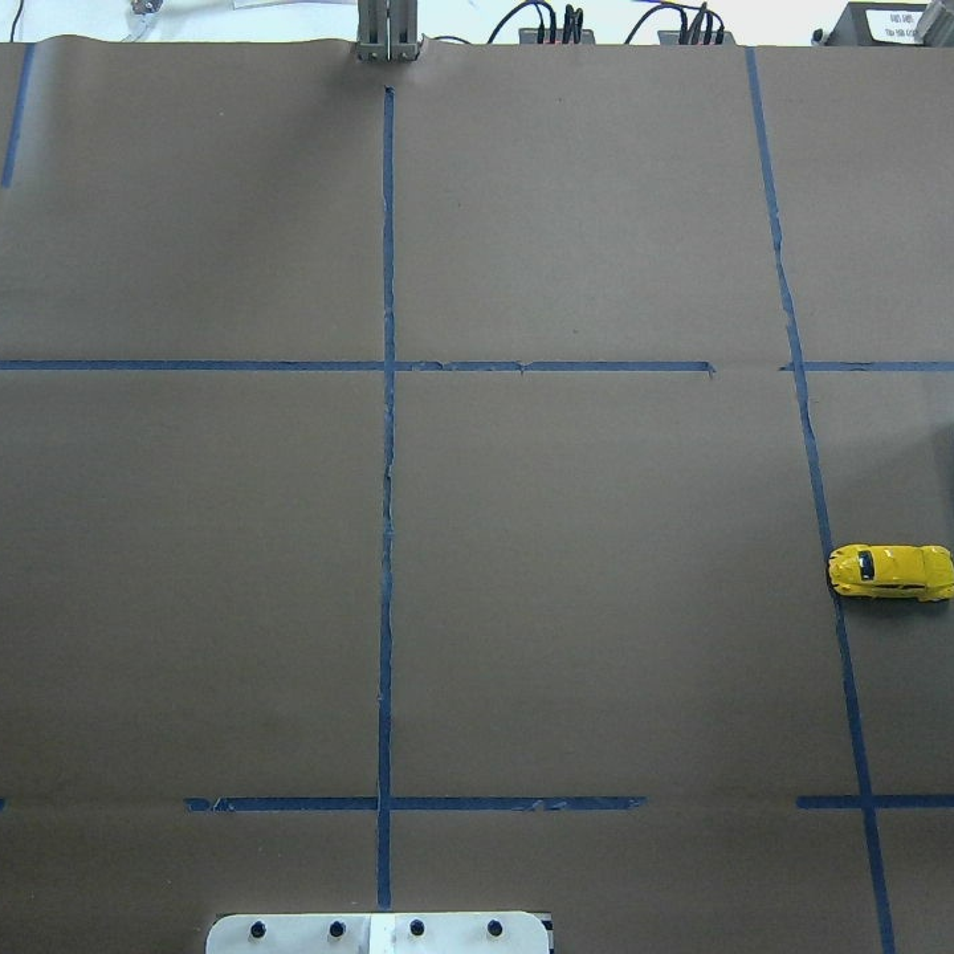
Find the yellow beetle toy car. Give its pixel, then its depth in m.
(877, 571), 0.791 m
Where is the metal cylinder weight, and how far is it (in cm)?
(941, 23), 108.0 cm
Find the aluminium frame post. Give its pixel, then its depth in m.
(388, 29), 0.990 m
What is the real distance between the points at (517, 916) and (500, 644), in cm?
21.2
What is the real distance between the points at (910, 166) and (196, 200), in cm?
75.6
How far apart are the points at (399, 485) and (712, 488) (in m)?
0.29
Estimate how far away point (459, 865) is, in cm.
74.1
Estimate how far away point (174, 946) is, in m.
0.72
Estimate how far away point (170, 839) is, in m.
0.75
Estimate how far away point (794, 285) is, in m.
0.94
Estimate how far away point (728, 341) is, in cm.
91.1
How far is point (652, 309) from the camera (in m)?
0.93
